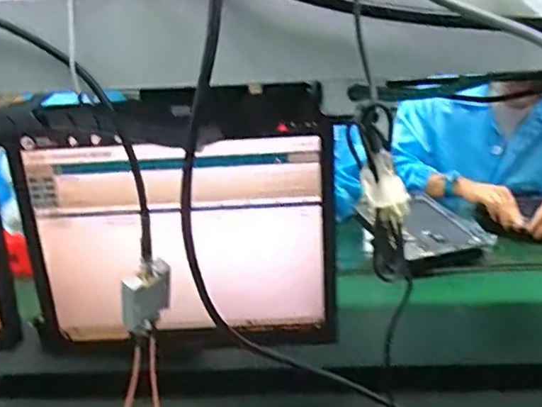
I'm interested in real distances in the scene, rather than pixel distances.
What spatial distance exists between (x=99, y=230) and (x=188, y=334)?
167mm

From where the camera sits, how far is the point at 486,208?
44.65 inches

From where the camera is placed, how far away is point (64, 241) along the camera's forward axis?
2.195ft

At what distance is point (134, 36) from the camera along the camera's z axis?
0.301 meters

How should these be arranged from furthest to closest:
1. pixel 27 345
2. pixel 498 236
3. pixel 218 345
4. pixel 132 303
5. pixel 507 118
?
pixel 507 118, pixel 498 236, pixel 27 345, pixel 218 345, pixel 132 303

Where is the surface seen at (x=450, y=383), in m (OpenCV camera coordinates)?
(0.226, 0.227, 0.714)

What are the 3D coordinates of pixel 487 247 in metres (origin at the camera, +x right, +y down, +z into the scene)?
(0.393, 0.079, 1.026)

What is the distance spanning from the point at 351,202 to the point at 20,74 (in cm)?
92.2

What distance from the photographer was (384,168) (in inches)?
10.60

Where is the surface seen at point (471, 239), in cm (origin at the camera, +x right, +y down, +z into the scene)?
(36.0, 6.4, 101.6)

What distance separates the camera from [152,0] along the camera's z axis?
0.968 feet

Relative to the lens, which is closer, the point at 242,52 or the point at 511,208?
the point at 242,52

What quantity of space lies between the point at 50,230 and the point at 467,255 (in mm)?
716

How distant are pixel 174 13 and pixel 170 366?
0.513 metres

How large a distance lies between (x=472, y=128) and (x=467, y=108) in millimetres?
48

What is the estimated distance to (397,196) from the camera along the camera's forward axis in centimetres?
27.2

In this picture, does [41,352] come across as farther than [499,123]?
No

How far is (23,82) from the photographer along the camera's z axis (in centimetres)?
46.2

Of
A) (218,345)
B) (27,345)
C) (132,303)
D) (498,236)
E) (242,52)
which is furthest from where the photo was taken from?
(498,236)

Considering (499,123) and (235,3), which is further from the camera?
(499,123)

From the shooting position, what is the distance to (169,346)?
0.698 metres

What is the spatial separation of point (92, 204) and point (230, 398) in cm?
31.2

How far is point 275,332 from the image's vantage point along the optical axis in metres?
0.722
